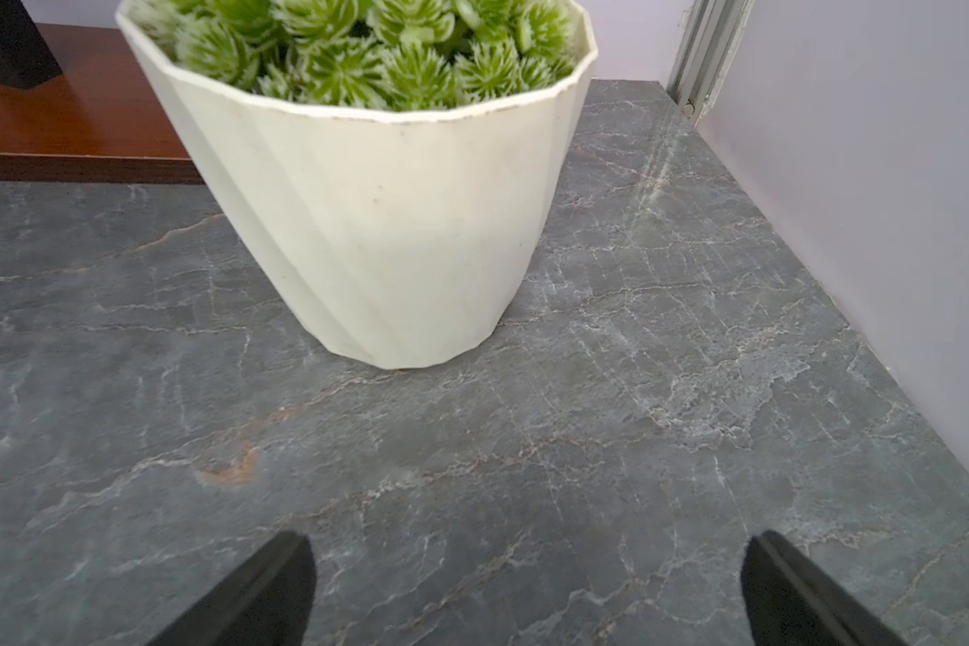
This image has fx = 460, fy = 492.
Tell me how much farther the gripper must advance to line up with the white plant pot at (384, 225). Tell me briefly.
Close to 5.7 cm.
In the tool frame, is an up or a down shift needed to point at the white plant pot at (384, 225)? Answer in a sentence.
It's up in the gripper's frame.
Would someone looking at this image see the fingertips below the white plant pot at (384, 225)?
Yes.
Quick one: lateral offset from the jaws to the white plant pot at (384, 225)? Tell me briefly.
From here, 3.8 cm to the left.
